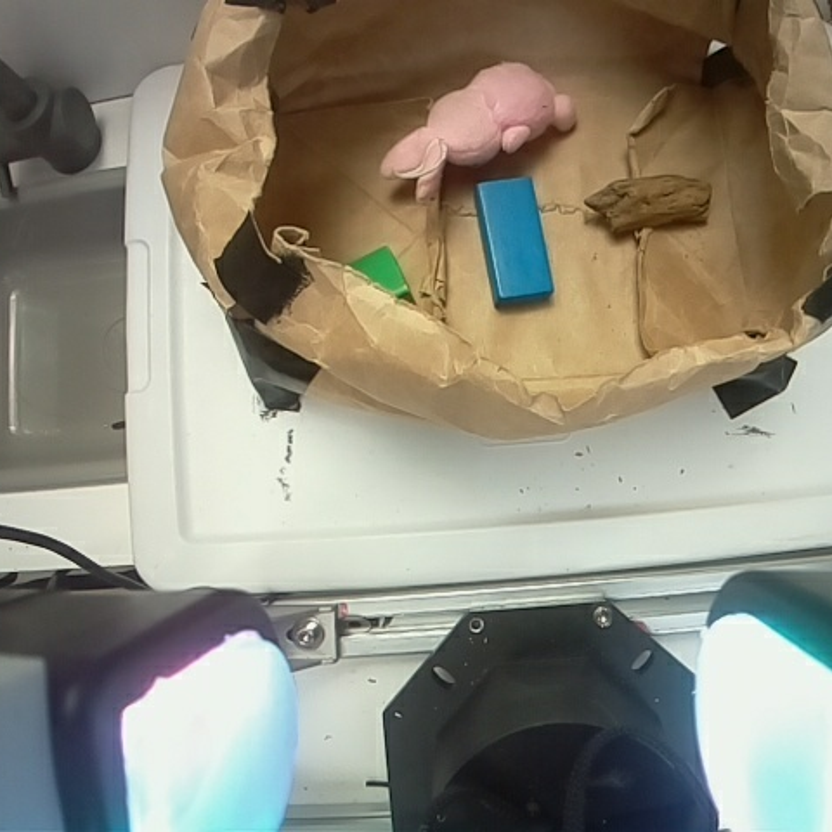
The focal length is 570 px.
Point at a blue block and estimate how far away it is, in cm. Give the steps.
Pixel: (513, 240)
Edge pixels: (502, 181), (526, 304)
Apparent size = √((526 − 502)² + (304 − 181)²) = 125 px
Physical size ≈ 6.4 cm
Depth = focal length × physical size ÷ apparent size = 570 × 6.4 ÷ 125 = 29.2 cm
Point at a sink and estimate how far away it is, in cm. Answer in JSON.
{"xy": [33, 349], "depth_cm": 34.5}
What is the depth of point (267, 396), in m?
0.291
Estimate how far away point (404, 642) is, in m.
0.286
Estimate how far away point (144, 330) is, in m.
0.298
